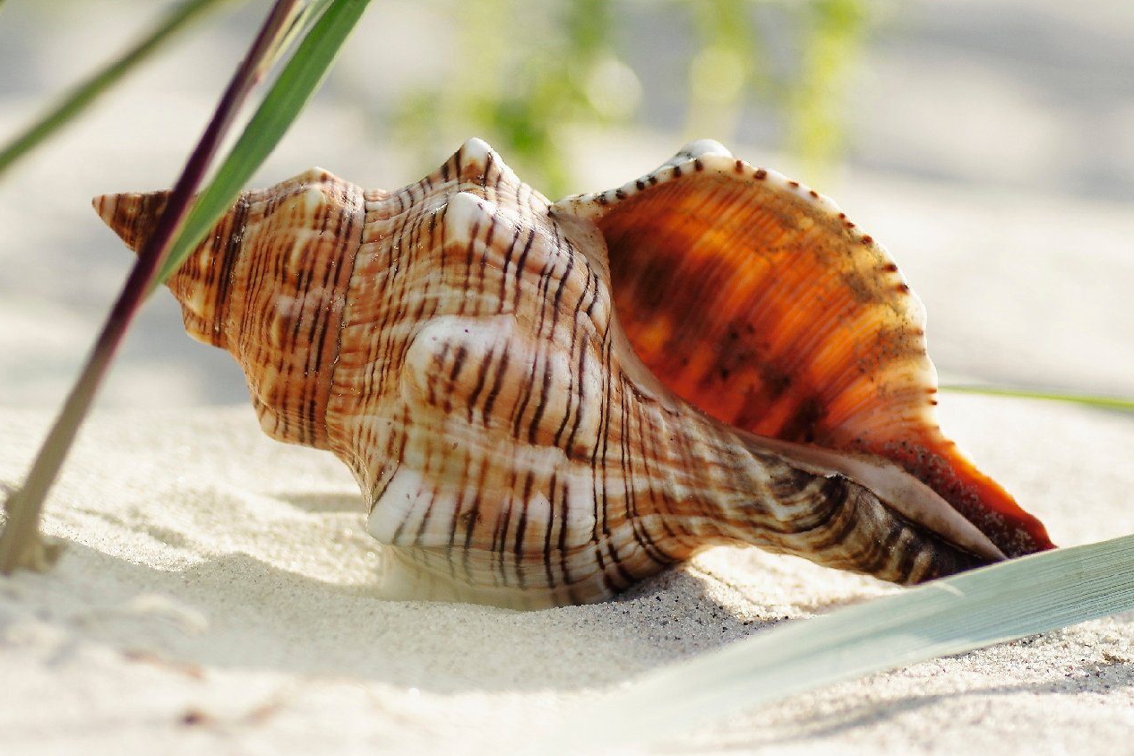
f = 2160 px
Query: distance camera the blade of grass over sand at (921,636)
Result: 203 millimetres
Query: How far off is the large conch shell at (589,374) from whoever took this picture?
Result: 230 millimetres
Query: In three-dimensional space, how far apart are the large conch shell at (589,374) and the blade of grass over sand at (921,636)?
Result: 46 millimetres
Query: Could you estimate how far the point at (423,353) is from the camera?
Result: 224 millimetres
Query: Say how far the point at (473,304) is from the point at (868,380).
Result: 49 millimetres
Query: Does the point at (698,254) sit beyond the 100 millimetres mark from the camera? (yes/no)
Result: yes
